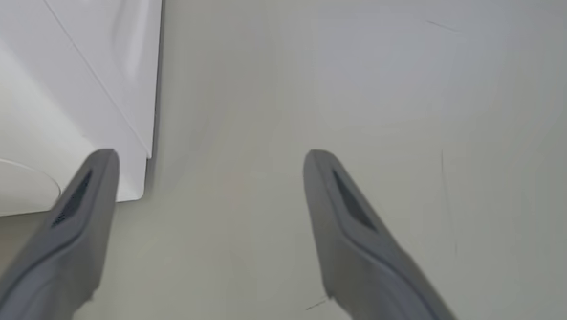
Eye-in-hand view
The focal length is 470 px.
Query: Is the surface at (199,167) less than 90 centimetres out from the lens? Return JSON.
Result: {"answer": true}
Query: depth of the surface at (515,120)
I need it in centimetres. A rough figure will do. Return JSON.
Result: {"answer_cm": 40}
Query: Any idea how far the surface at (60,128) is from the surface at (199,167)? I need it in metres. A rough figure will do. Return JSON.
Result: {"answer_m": 0.16}
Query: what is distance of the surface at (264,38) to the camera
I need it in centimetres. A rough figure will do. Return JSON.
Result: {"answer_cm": 48}
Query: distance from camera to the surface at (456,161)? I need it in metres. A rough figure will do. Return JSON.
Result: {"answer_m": 0.39}
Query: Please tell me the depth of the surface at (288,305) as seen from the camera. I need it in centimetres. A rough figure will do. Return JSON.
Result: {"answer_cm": 36}
